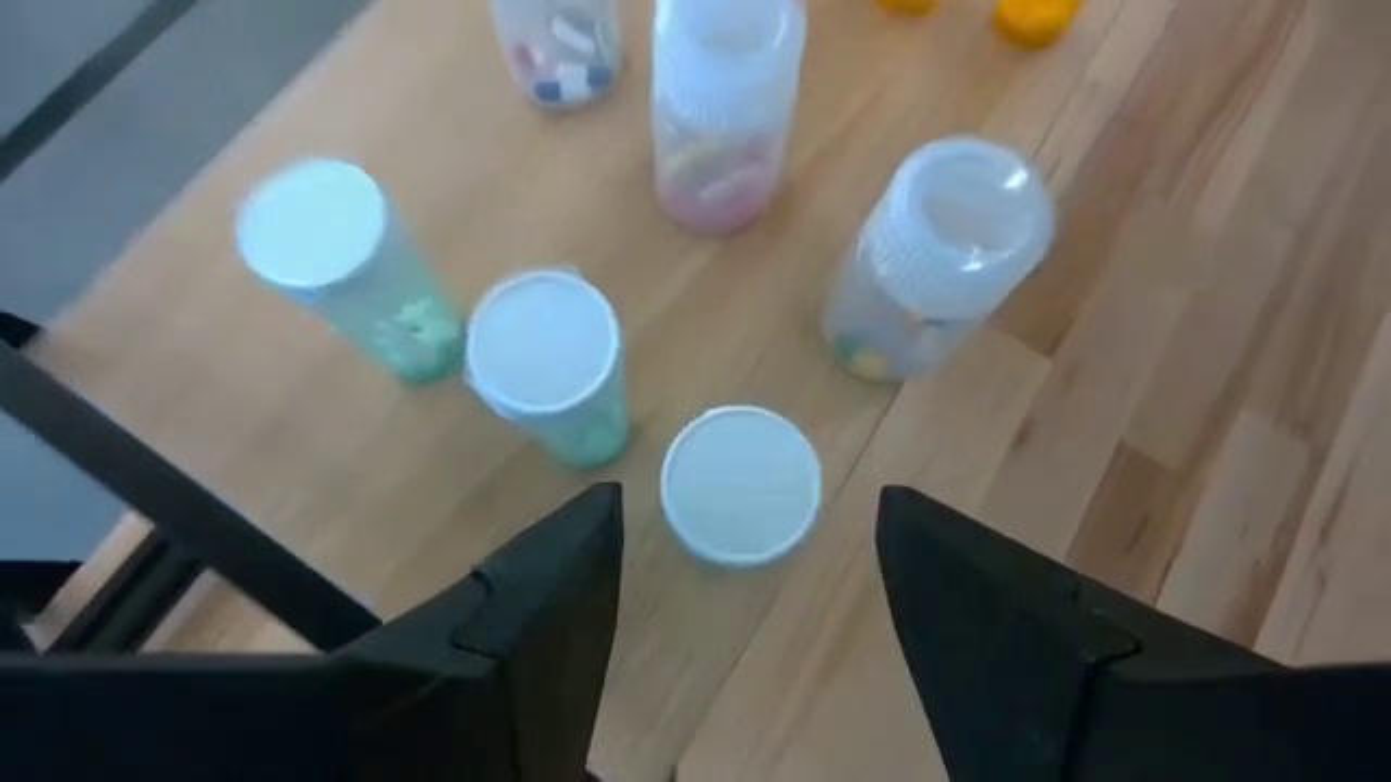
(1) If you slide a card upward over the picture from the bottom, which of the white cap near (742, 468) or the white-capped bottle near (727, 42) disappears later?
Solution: the white-capped bottle
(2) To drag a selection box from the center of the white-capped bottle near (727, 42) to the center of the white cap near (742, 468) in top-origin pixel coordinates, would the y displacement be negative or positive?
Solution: positive
